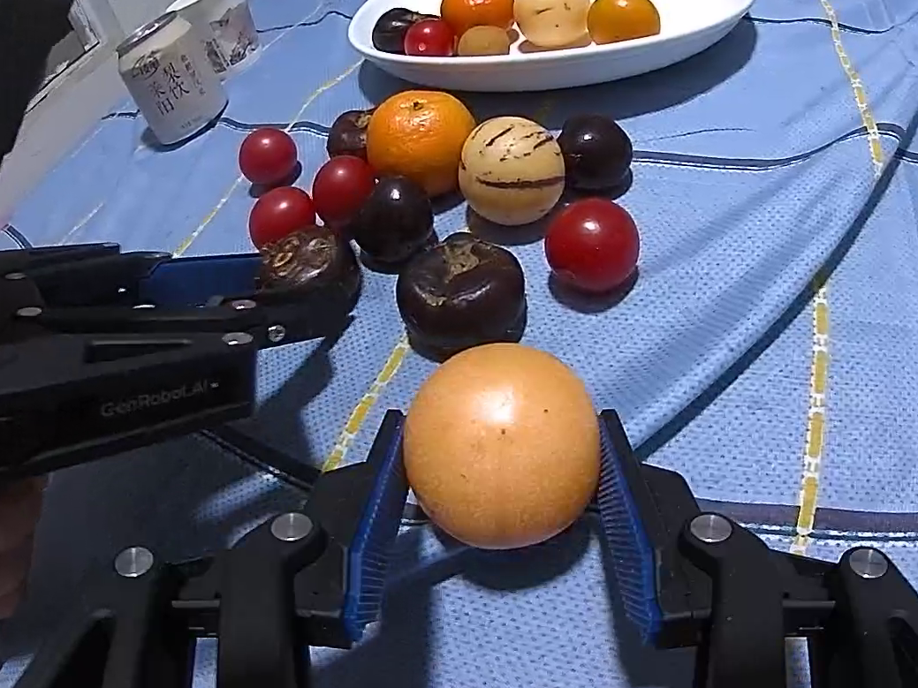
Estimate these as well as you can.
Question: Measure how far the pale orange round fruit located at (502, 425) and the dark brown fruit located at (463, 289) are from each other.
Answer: 6.8 centimetres.

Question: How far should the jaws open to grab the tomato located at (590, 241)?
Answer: 2.9 centimetres.

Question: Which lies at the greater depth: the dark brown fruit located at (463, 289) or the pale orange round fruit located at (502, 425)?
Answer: The dark brown fruit.

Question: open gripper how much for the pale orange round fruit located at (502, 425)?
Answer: 3.9 centimetres.

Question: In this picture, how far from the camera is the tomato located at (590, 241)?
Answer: 16.2 centimetres.

